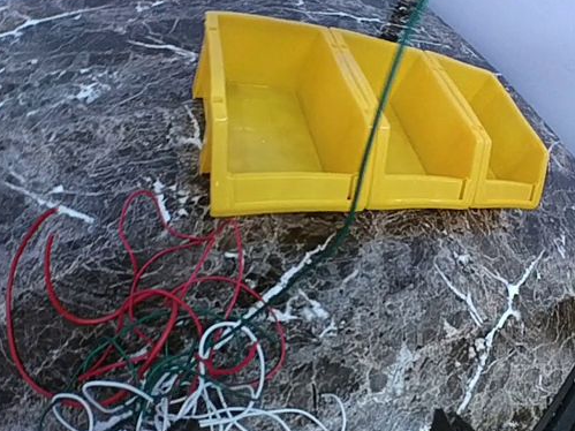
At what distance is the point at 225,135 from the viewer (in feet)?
0.807

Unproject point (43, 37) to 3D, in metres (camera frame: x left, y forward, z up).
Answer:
(0.270, 0.349, 0.196)

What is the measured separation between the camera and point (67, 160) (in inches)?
11.00

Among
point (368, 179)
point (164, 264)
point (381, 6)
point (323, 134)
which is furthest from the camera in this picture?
point (381, 6)

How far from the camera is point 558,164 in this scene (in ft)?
1.757

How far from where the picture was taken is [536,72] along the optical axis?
2.162ft

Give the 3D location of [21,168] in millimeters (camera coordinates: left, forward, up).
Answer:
(210, 262, 38)

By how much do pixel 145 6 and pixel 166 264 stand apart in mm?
353

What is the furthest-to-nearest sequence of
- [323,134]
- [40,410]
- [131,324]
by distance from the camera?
1. [323,134]
2. [131,324]
3. [40,410]

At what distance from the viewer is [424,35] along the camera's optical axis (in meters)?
0.624

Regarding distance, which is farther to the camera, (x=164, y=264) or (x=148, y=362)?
(x=164, y=264)

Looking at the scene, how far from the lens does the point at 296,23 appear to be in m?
0.336

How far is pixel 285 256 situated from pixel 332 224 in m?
0.054

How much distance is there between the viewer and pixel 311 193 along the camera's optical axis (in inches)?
11.15

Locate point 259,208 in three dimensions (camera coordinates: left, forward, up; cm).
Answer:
(1.9, 27.2, 0.5)

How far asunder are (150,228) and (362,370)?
179 mm

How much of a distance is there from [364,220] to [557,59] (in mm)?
624

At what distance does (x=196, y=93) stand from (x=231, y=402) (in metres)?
0.259

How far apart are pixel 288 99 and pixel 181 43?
141 mm

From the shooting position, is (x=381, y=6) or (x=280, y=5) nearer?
(x=280, y=5)

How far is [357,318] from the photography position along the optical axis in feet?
0.917

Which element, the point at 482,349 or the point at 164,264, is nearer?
the point at 164,264

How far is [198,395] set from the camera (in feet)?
0.714
